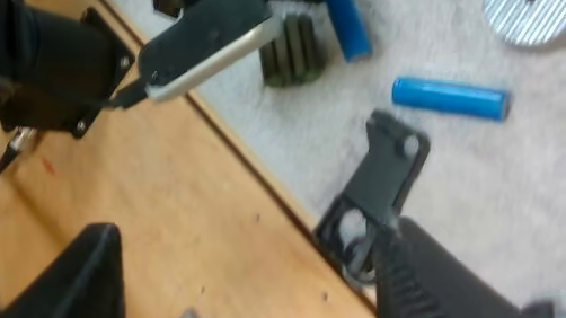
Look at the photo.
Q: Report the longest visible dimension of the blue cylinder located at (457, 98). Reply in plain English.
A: around 66 millimetres
